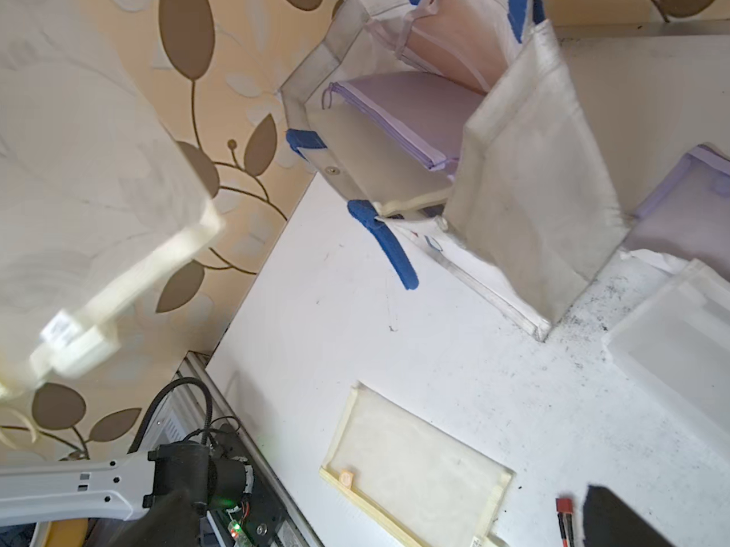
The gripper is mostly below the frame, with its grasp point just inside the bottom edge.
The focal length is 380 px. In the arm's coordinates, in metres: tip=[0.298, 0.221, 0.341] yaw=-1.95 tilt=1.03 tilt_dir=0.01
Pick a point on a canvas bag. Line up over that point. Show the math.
Canvas bag: at (536, 196)
Going straight down, the gripper lands at: (581, 501)
Gap right in the picture ~ 0.028 m, after correcting for the viewing angle (in raw pixels, the point is left of the landing spot)
Gap up in the picture ~ 0.211 m
Picture right, in the arm's axes = (cos(yaw), sin(yaw)) = (cos(-1.95), sin(-1.95)) = (-0.370, -0.929)
Picture up, in the arm's axes = (-sin(yaw), cos(yaw)) = (0.929, -0.370)
Move = gap right * picture right + gap up * picture up = 0.028 * (-0.370, -0.929) + 0.211 * (0.929, -0.370) = (0.186, -0.104) m
Goal = tip + move = (0.298, 0.221) + (0.186, -0.104) = (0.484, 0.117) m
Length of the move = sqrt(0.186**2 + (-0.104)**2) = 0.213 m
Already lined up (within 0.02 m)? 0.213 >= 0.02, so no
